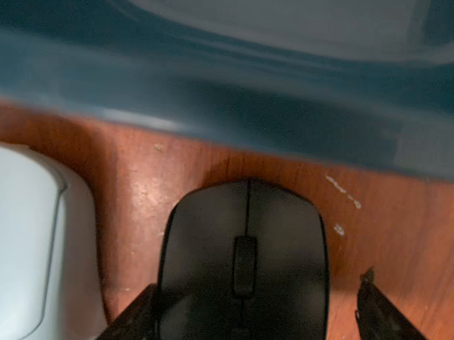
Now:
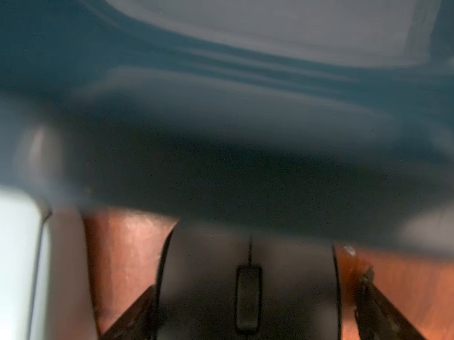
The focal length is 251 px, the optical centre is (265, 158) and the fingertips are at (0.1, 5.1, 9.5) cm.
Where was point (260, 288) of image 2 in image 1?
[256, 256]
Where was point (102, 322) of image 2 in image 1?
[108, 295]
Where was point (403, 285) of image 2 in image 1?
[388, 263]
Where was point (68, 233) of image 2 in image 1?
[80, 205]
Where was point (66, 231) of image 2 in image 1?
[78, 204]
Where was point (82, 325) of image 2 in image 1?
[90, 300]
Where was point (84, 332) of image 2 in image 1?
[91, 308]
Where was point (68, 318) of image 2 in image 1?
[79, 293]
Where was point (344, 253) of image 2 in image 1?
[334, 232]
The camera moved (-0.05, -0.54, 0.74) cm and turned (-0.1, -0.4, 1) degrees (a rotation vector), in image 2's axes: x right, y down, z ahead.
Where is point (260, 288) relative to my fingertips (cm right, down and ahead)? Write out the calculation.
Same point in image 1: (256, 256)
Lens distortion: small
Without the rotation = (256, 256) rotated by (0.1, 0.4, -1) degrees = (259, 256)
Parallax in y = 256 - 288 = -32 px
Pixels from centre = 256 - 158 = 98 px
Depth = (focal length * move down - pixels from centre * move ahead) / parallax = (251 * (-0.54) - 98 * 0.74) / (-32) = (-135.54 - 72.52) / (-32) = -208.06 / (-32) = 6.5 cm
Right of the camera: about -0.1 cm
Down from the camera: about 3.2 cm
Offset = (right, down, depth) - fingertips = (-0.1, 3.2, 6.5) - (0.1, 5.1, 9.5) = (-0.2, -1.9, -3.0) cm
Is that point where the fingertips would close? no
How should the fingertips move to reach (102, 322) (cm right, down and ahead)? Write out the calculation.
Same point in image 1: (108, 295)
Lens distortion: small
Without the rotation = (108, 295) rotated by (0.1, 0.4, -1) degrees = (113, 297)
Parallax in y = 297 - 322 = -25 px
Pixels from centre = 297 - 158 = 139 px
Depth = (focal length * move down - pixels from centre * move ahead) / parallax = (251 * (-0.54) - 139 * 0.74) / (-25) = (-135.54 - 102.86) / (-25) = -238.4 / (-25) = 9.5 cm
Right of the camera: about -6.2 cm
Down from the camera: about 5.9 cm
Offset = (right, down, depth) - fingertips = (-6.2, 5.9, 9.5) - (0.1, 5.1, 9.5) = (-6.3, 0.8, 0.0) cm
Is that point where the fingertips would close? no
